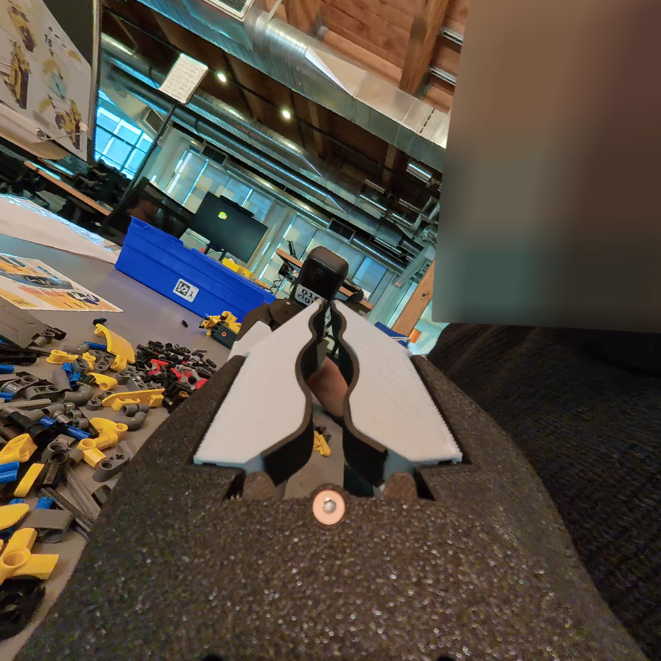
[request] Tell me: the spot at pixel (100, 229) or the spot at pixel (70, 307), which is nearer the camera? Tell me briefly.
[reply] The spot at pixel (70, 307) is closer.
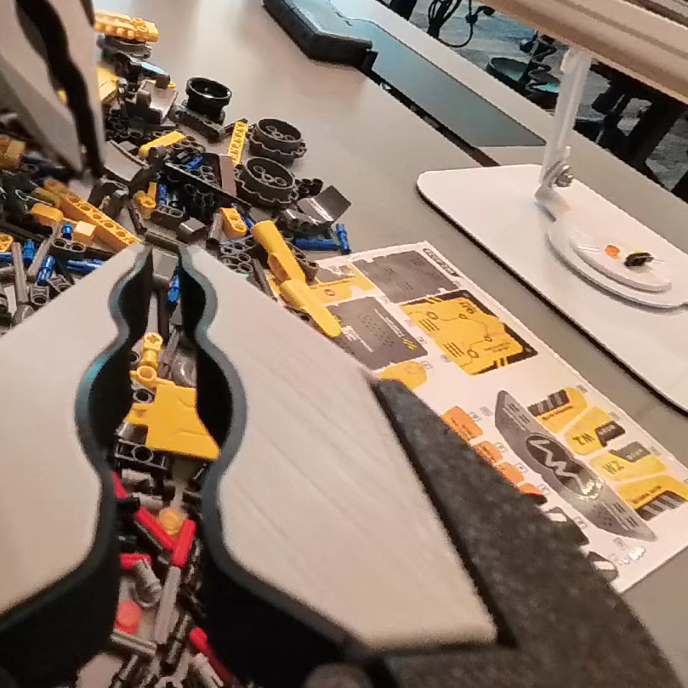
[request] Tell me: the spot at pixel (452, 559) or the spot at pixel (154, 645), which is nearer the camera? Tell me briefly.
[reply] The spot at pixel (452, 559) is closer.
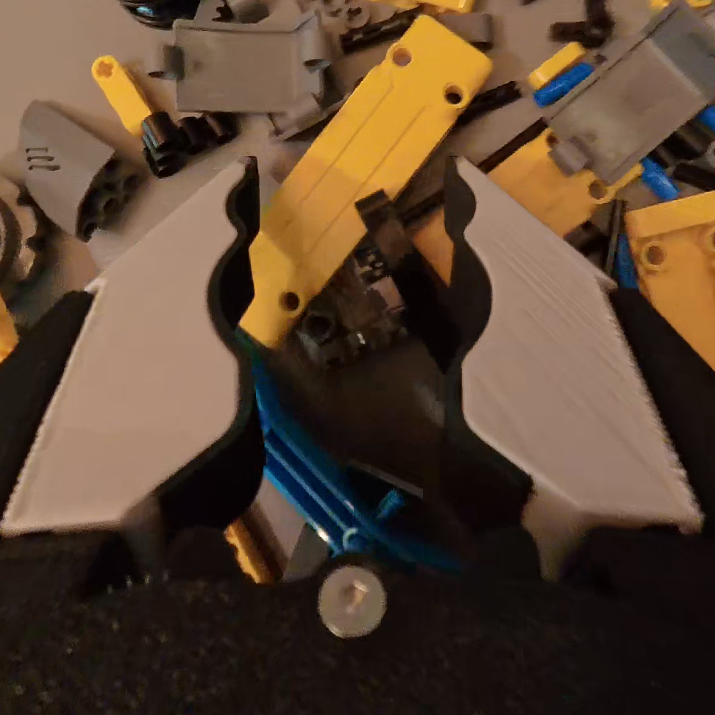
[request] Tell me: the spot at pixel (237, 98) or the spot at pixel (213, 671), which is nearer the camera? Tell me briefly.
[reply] The spot at pixel (213, 671) is closer.
